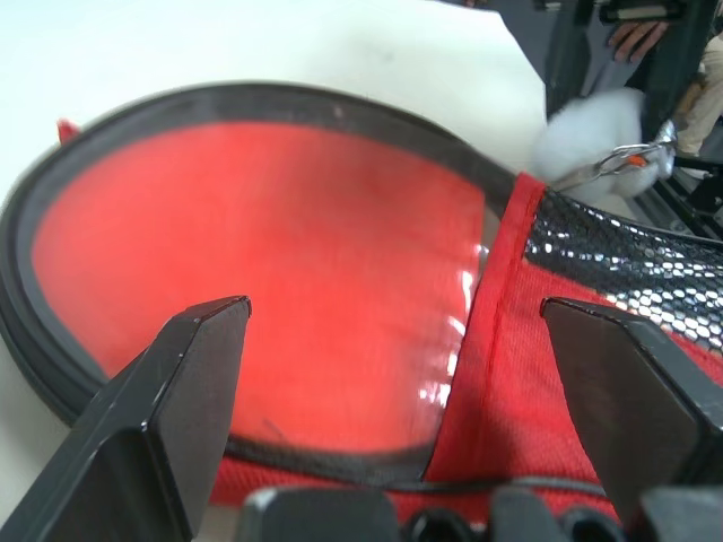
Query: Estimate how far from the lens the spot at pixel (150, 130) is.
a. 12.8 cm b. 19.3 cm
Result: b.
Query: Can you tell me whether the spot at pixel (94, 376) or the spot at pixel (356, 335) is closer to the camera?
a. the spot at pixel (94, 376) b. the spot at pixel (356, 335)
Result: a.
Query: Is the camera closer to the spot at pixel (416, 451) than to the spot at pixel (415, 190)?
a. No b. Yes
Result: b.
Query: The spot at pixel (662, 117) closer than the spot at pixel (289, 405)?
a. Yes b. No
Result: b.
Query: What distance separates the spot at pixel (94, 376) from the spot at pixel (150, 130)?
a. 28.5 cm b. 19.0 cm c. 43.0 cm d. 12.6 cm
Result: d.
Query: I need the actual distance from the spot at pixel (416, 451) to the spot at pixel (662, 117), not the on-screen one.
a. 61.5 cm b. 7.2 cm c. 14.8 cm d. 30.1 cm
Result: c.
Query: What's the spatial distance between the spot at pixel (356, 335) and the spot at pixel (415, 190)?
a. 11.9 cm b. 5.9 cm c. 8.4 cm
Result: c.
